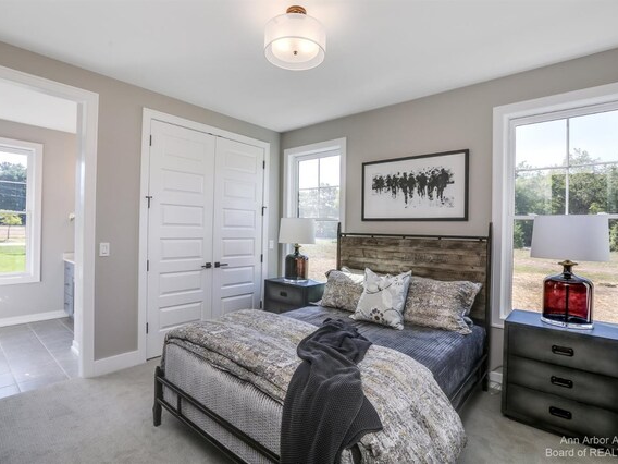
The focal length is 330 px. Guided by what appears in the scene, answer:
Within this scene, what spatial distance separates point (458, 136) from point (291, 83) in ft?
5.27

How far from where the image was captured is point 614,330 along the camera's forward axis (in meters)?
2.13

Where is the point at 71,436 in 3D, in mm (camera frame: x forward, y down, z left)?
(2063, 1285, 1498)

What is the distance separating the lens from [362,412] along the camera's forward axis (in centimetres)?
127

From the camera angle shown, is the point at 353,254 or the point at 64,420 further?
the point at 353,254

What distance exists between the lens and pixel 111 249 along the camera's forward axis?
9.80 ft

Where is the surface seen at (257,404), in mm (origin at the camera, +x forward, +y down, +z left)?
(1537, 808, 242)

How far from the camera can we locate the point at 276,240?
4.55 metres

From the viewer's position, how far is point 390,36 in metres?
2.22

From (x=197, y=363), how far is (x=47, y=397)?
157cm

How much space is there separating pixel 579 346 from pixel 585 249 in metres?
0.61

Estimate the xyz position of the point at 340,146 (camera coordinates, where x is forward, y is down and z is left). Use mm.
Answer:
(3884, -1011, -367)

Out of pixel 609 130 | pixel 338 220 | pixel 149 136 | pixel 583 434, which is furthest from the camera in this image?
pixel 338 220

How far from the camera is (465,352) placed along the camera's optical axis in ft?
7.34

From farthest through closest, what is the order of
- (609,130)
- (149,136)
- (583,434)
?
(149,136) > (609,130) > (583,434)

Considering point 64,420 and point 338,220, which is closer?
point 64,420

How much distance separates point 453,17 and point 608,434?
268cm

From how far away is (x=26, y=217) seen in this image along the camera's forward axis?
4506 millimetres

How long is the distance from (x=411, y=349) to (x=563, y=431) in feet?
3.71

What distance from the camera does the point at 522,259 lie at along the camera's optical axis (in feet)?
9.05

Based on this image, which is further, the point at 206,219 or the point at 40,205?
the point at 40,205

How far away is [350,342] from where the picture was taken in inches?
72.3

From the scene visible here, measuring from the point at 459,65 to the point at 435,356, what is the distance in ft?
7.23
